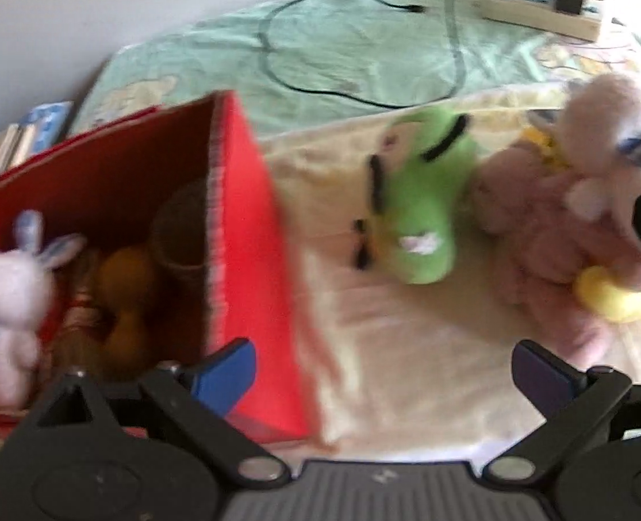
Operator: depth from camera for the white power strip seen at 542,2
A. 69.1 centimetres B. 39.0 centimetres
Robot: B
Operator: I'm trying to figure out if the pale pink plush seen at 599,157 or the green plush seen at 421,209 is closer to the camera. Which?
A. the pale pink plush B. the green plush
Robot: A
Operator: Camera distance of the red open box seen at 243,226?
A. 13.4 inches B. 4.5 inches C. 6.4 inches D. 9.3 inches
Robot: D
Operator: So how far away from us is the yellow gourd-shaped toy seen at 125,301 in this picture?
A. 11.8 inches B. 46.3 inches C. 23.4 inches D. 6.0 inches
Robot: A
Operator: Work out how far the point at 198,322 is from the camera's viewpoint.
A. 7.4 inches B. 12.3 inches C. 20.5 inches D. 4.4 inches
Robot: B
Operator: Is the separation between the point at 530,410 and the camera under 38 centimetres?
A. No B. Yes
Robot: B
